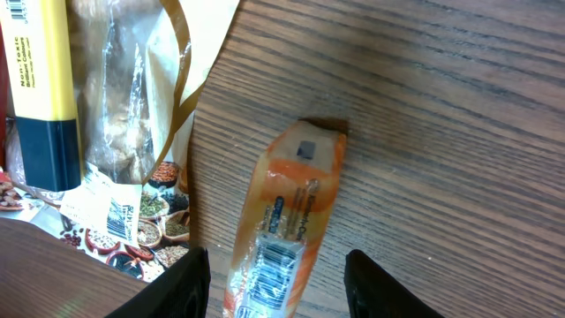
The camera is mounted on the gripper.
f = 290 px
Q1. How much reach is still needed along the approach axis to get level with the yellow marker at (32, 18) in cm?
A1. ~5.6 centimeters.

Q2. Is the gripper's aim off the orange packet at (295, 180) by no more than 1.7 centimeters? Reply YES or NO.
A2. NO.

Q3. What left/right and up/down correction puts the yellow marker at (32, 18) dead ahead of the jaws in cm?
A3. 10.1 centimeters left, 7.5 centimeters up.

